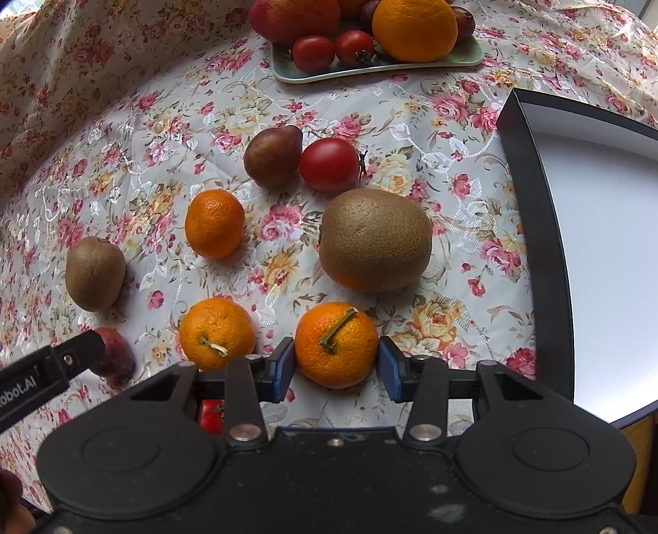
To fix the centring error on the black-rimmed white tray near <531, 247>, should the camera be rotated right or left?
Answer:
right
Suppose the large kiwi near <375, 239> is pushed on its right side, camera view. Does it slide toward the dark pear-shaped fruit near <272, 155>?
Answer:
yes
